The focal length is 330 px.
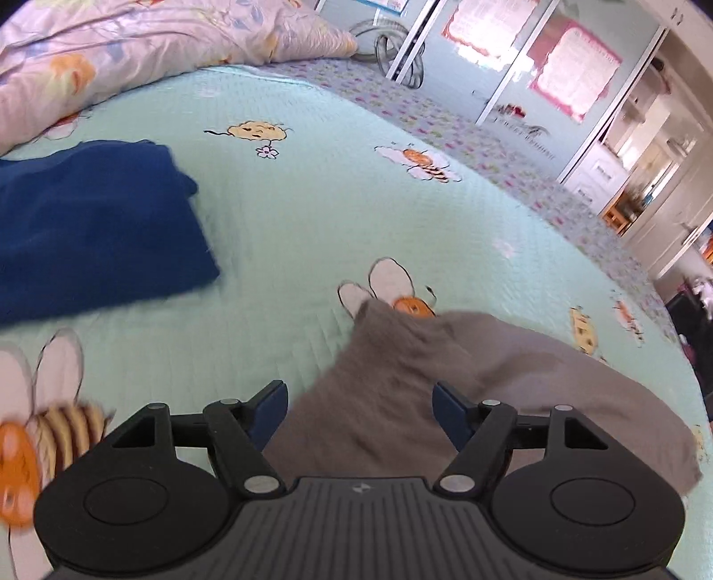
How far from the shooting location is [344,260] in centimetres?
32.7

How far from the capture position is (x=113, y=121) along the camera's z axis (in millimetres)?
322

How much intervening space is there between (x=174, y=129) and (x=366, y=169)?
0.293m

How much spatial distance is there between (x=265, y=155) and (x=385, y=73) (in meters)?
2.086

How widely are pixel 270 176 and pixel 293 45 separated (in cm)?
77.8

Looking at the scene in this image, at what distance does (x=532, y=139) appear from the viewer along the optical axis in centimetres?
185.9

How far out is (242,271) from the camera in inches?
10.46

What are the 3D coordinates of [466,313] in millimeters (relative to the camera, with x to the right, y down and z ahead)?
(98, 4, 300)

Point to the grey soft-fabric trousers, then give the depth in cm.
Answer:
(401, 384), 23.0 cm

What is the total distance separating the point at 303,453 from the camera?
17.5 centimetres

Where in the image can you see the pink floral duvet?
(134, 49)

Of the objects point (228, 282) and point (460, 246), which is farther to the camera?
point (460, 246)

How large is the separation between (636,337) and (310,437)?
794 mm

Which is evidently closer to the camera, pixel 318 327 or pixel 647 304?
pixel 318 327

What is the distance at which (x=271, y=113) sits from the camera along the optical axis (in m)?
0.489

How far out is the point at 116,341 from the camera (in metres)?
0.176

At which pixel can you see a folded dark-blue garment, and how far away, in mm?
(89, 223), 173 mm

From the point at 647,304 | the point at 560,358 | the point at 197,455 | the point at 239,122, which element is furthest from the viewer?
the point at 647,304

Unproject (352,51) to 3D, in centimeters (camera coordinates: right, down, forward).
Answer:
(-3.9, -112.6, 114.4)

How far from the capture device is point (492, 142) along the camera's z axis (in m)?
1.107
